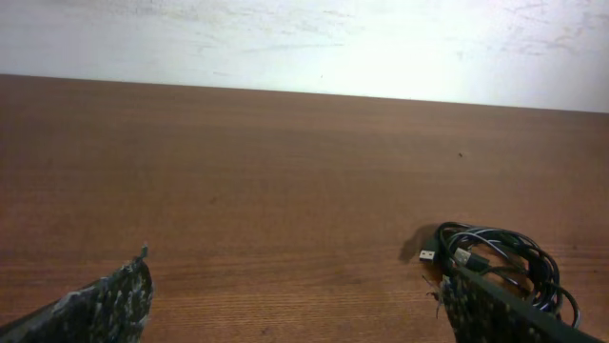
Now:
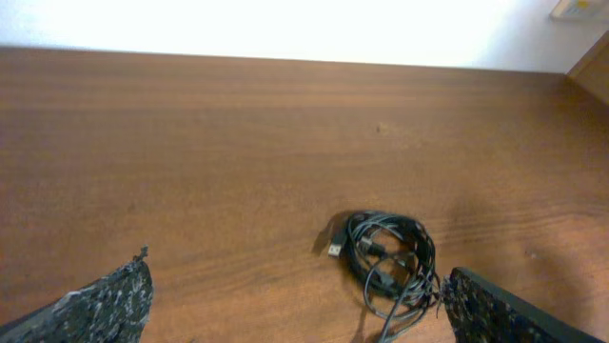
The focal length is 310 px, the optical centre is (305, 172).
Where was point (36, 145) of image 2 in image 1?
[140, 147]
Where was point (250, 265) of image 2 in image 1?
[330, 263]
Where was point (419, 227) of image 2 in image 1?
[528, 243]
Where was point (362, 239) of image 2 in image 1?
[458, 249]
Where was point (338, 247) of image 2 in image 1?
[431, 252]
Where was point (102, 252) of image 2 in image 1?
[183, 234]
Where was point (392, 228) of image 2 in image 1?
[494, 243]
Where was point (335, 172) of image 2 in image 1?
[418, 188]
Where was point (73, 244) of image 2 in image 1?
[158, 224]
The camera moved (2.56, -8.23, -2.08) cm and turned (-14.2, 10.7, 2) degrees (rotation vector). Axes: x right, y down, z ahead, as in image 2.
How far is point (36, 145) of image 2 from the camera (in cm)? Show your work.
Match in image 1: (140, 147)
Lens distortion: small
Corrected for the turn = (140, 147) rotated by (14.2, -10.7, -2) degrees = (41, 65)
Parallax in y = 65 − 145 = -80 px
Pixels from centre = 65 − 172 = -107 px
Depth = (focal length × move down − pixels from centre × move ahead) / parallax = (310 × (-8.23) − (-107) × (-2.08)) / (-80) = (-2551.3 − 222.56) / (-80) = -2773.86 / (-80) = 34.7 cm
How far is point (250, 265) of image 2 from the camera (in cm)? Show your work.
Match in image 1: (330, 263)
Lens distortion: small
Corrected for the turn = (330, 263) rotated by (14.2, -10.7, -2) degrees = (274, 184)
Parallax in y = 184 − 265 = -81 px
Pixels from centre = 184 − 172 = 12 px
Depth = (focal length × move down − pixels from centre × move ahead) / parallax = (310 × (-8.23) − 12 × (-2.08)) / (-81) = (-2551.3 − (-24.96)) / (-81) = -2526.34 / (-81) = 31.2 cm
